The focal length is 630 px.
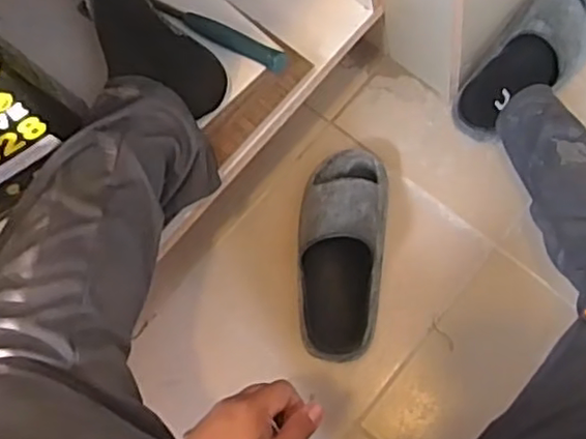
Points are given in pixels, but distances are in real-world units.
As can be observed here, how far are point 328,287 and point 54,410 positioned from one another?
0.356 meters

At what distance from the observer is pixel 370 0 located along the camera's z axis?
79.0 cm

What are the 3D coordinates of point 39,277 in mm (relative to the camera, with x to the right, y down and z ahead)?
(-205, 50, 591)

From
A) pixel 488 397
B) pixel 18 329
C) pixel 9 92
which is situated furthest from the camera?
pixel 488 397

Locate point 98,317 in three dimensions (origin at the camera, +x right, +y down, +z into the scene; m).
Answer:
(-0.161, 0.085, 0.597)

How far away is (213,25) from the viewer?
77.3cm

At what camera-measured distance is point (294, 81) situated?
2.536 ft

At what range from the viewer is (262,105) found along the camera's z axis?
773mm

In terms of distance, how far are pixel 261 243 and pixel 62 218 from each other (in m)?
0.314

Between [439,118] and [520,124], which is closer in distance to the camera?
[520,124]

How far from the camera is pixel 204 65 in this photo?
747 mm

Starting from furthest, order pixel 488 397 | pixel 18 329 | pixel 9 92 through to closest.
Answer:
pixel 488 397, pixel 9 92, pixel 18 329

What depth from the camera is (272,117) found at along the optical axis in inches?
30.83

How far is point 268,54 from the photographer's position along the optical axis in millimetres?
747

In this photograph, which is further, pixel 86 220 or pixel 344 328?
pixel 344 328

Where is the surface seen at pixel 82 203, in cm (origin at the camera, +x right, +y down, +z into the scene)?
(-18.5, -1.5, 63.5)

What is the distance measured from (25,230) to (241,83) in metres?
0.278

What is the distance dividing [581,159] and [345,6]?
0.364 meters

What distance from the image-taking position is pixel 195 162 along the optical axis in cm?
73.0

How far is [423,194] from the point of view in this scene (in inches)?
34.52

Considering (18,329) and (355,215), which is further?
(355,215)

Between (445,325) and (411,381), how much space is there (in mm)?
86

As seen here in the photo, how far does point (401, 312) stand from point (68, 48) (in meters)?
0.533
